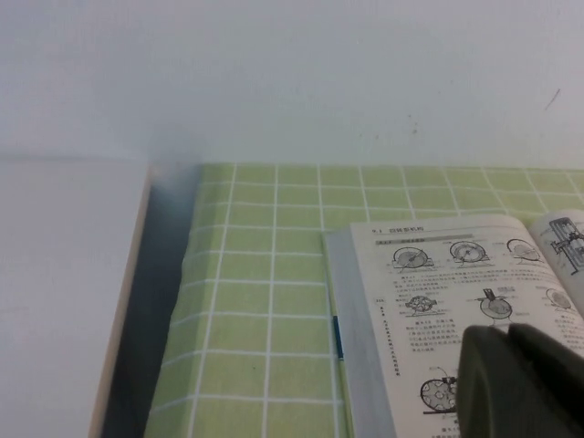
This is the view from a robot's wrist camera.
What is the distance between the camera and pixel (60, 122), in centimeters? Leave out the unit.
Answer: 64
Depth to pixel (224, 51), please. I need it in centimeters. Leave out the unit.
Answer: 58
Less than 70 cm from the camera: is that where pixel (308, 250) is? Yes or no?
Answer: Yes.
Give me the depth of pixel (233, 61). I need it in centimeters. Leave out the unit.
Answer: 59
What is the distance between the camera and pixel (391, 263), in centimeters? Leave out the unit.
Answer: 50
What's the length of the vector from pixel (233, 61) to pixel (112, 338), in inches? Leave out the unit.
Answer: 12
